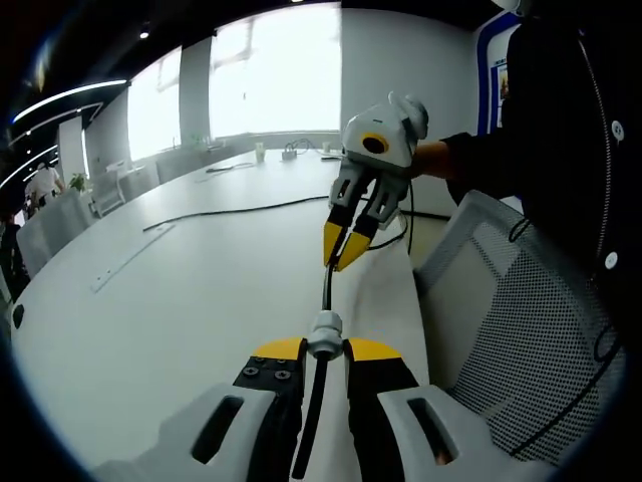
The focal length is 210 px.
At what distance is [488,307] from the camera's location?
0.572 ft

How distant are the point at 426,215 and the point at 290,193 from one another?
7.071ft

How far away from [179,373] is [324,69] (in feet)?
8.499

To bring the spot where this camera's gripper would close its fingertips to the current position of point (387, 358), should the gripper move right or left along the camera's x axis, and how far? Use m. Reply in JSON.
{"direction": "right", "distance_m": 0.024}

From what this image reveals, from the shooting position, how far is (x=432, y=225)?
221.1cm

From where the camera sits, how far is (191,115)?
85.38 inches

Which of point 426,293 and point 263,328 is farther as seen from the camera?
point 426,293

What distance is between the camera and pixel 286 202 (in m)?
0.597

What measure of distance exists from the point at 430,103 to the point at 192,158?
110.77 inches

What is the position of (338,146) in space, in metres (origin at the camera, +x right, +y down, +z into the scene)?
(0.155, -1.071, 2.175)

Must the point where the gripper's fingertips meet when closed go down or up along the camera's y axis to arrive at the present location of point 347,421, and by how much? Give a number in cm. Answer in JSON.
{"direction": "down", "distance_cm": 10.2}

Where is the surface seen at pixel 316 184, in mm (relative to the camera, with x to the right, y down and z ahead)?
(-30, -215, 759)

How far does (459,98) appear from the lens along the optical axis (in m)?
1.538

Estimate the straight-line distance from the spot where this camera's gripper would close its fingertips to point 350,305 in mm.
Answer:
160

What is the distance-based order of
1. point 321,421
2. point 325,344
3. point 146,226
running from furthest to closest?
point 146,226 → point 321,421 → point 325,344

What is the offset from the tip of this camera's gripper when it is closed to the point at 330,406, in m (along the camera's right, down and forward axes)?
(0.002, 0.093, 0.039)

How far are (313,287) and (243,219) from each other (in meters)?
0.295

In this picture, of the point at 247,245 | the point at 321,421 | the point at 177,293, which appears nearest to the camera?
the point at 321,421

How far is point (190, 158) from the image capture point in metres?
2.095

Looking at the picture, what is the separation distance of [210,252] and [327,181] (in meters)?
0.557

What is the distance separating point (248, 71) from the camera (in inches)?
72.50

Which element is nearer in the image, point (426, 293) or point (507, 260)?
point (507, 260)

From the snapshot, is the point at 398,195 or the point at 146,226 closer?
the point at 398,195

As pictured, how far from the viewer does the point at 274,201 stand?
601 millimetres

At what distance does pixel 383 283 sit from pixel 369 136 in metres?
0.211

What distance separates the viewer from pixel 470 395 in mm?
125

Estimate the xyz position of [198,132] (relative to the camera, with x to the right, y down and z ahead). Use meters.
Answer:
(-1.768, -1.550, 2.285)
